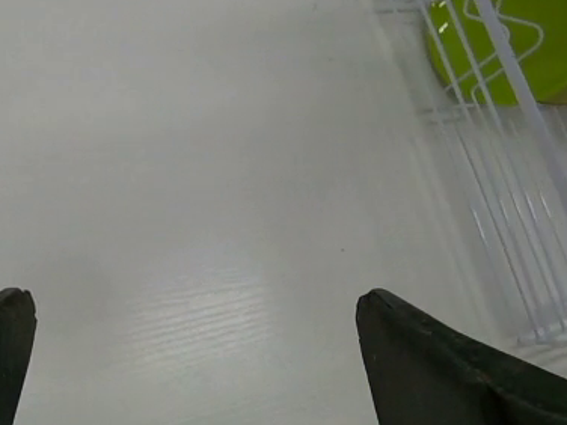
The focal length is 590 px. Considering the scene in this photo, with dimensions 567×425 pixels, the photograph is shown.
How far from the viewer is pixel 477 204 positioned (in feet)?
1.652

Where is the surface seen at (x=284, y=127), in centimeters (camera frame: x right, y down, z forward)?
(0.0, -6.3, 44.6)

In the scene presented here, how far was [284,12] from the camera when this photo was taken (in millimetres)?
485

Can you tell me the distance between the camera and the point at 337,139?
464 millimetres

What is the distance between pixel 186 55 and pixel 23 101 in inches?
4.88

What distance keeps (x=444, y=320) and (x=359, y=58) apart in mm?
222

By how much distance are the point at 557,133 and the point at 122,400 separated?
1.509 ft

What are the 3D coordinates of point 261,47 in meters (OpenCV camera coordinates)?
(-0.018, -0.128, 0.462)

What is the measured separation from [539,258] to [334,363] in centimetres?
22.0

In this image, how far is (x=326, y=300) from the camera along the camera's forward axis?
413 millimetres

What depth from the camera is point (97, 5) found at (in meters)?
0.415

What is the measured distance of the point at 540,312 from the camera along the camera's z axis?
489 millimetres

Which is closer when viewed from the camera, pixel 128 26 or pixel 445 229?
pixel 128 26

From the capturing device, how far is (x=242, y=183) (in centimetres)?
41.6

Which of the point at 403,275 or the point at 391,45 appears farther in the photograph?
the point at 391,45

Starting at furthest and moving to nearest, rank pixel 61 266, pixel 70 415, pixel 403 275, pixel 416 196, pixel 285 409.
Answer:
pixel 416 196, pixel 403 275, pixel 285 409, pixel 61 266, pixel 70 415

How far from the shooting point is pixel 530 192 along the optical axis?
53.4cm

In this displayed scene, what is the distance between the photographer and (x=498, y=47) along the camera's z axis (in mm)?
417

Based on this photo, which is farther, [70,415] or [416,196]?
[416,196]

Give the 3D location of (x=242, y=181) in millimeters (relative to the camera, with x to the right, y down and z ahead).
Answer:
(-30, -22, 416)

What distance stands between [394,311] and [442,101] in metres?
0.432

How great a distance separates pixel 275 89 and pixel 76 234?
19.0 cm

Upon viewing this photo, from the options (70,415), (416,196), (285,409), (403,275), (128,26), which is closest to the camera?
(70,415)
